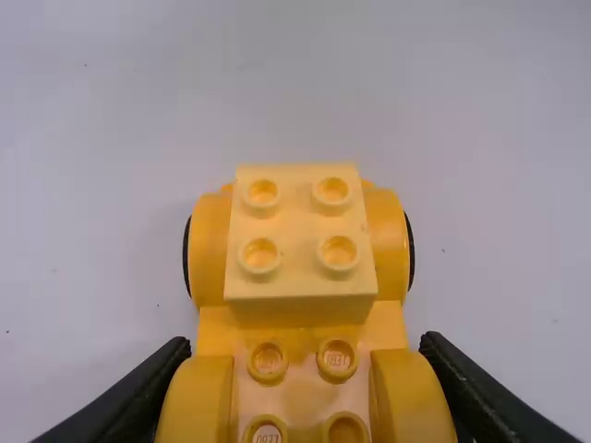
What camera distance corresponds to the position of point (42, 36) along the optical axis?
187mm

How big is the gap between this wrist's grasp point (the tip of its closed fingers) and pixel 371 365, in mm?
20

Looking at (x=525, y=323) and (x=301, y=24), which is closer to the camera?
(x=525, y=323)

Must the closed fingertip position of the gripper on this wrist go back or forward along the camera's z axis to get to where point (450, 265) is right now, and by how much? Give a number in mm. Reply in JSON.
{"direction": "forward", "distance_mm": 26}

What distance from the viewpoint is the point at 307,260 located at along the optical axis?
7.9cm

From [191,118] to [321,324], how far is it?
0.369 feet

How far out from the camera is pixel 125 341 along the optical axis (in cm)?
10.8

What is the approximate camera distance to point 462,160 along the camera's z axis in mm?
145

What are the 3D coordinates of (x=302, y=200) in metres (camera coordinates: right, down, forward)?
(0.000, -0.006, 0.087)

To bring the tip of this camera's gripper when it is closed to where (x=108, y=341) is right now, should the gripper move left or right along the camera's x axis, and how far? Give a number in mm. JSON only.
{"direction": "left", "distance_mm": 59}

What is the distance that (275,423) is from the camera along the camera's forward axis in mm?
75

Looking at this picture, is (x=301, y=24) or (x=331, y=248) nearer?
(x=331, y=248)

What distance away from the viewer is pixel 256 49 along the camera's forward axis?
0.598 feet

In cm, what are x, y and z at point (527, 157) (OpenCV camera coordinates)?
(9.2, -2.8, 14.7)

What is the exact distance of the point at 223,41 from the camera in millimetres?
186

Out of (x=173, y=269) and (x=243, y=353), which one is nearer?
(x=243, y=353)

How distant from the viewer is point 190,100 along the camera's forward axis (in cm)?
16.2

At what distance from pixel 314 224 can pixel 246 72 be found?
0.119m

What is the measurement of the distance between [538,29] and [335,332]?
8.19 inches

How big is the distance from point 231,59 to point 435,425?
0.572 ft

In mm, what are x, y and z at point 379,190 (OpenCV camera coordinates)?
(21, -10, 101)

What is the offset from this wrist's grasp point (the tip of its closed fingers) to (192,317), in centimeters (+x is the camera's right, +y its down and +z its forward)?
(-3.5, -0.6, 1.7)

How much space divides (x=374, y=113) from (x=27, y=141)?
0.485 ft

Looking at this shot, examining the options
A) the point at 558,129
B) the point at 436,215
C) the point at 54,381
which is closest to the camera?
the point at 54,381

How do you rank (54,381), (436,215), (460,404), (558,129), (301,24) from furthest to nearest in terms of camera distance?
(301,24) → (558,129) → (436,215) → (54,381) → (460,404)

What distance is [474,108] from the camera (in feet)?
0.529

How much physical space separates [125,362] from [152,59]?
0.144 m
